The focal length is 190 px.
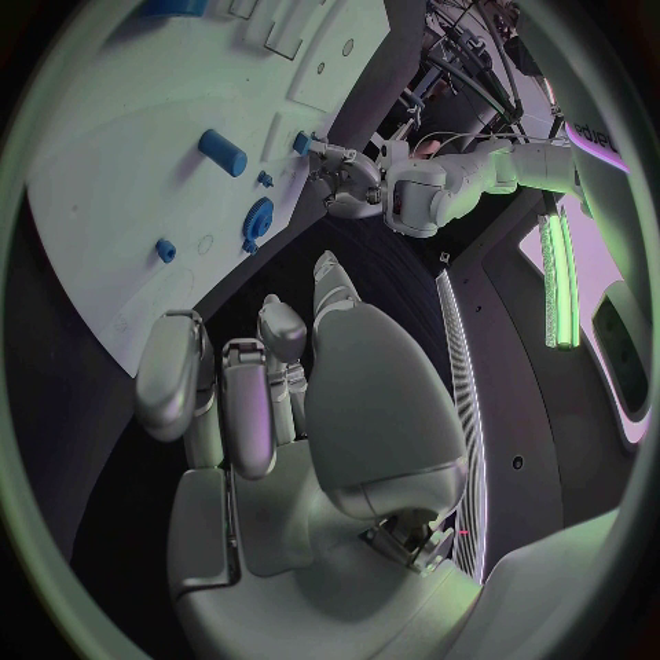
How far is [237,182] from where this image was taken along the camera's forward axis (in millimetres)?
168

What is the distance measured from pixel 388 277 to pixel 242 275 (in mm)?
1425

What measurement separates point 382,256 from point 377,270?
0.841 ft

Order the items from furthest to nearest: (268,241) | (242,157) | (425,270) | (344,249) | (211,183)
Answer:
(425,270) > (344,249) > (268,241) > (211,183) > (242,157)

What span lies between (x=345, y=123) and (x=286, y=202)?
0.198m

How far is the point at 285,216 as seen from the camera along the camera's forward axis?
0.379 metres

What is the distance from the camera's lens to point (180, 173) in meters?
0.092

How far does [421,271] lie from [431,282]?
10.07 inches

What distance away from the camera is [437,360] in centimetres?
155.4

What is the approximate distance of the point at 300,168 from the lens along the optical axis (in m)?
0.286

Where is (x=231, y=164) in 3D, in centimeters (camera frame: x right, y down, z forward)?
(-6.1, -8.6, 9.4)

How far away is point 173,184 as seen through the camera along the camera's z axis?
0.092m

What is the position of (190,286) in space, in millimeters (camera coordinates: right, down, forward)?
(-171, -43, 198)

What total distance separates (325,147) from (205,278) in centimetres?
23.1

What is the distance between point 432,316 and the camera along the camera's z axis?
185.2 cm

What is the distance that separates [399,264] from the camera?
5.977 ft

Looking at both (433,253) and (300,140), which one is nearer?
(300,140)

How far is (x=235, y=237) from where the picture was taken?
0.243m

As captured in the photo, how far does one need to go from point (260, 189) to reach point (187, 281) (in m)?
0.140

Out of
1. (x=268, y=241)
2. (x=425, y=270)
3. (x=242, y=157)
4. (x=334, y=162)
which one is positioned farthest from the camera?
(x=425, y=270)

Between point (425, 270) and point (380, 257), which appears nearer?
point (380, 257)

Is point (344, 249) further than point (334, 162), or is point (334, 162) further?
point (344, 249)

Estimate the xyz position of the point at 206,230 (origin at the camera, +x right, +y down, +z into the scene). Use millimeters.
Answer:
(-130, -87, 169)
